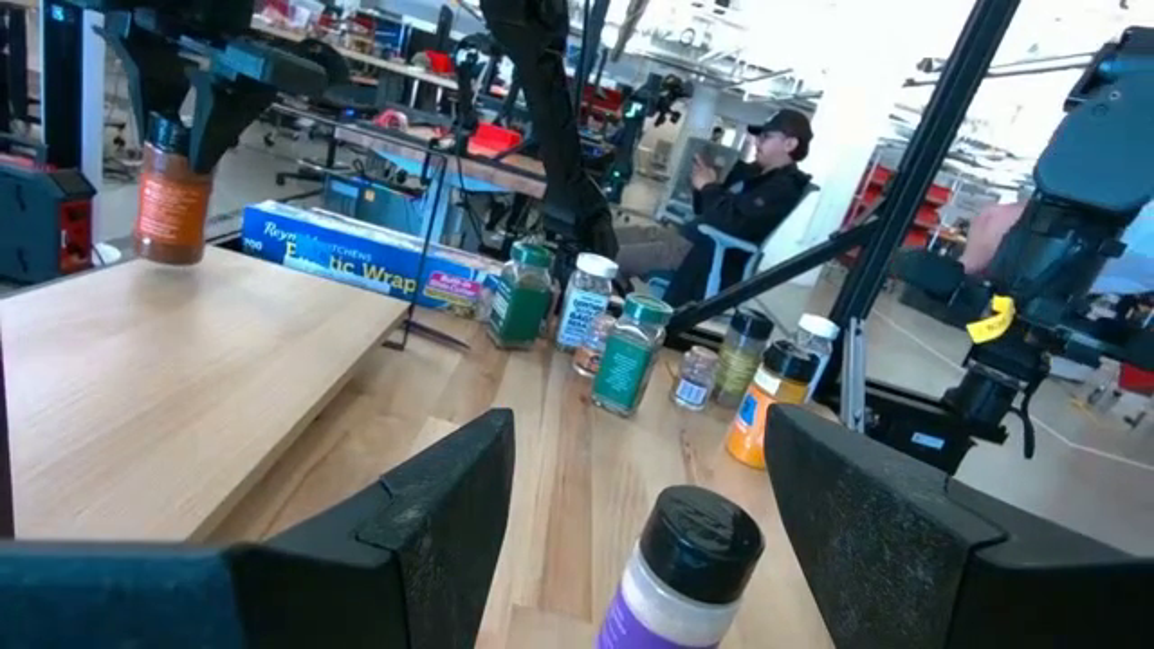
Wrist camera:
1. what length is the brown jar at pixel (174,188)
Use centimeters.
~10.2 cm
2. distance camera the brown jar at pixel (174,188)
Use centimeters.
~41.5 cm
